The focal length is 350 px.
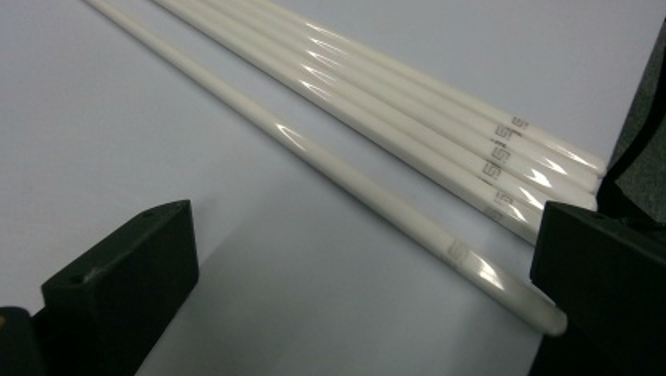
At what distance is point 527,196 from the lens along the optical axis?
0.109 meters

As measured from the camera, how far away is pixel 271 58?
0.135 m

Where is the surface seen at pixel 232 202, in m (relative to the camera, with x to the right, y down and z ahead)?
(-0.031, 0.005, 0.109)

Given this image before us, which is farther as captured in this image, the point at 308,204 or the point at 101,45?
the point at 101,45

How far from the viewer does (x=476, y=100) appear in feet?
0.418

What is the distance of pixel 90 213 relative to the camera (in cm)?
10.4

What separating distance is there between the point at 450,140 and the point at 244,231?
7.4 centimetres

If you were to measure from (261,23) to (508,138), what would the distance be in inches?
4.17

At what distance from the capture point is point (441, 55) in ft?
0.470

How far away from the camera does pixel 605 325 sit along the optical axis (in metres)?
0.068

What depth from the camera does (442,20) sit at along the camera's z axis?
0.504 ft

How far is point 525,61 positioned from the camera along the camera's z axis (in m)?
0.144

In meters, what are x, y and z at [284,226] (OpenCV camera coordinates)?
(-0.015, 0.012, 0.106)

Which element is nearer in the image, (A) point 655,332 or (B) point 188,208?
(A) point 655,332

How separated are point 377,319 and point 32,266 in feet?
0.318

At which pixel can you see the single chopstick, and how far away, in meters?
(354, 178), 0.115 meters

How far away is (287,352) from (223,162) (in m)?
0.062

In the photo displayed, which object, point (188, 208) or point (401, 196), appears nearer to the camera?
point (188, 208)
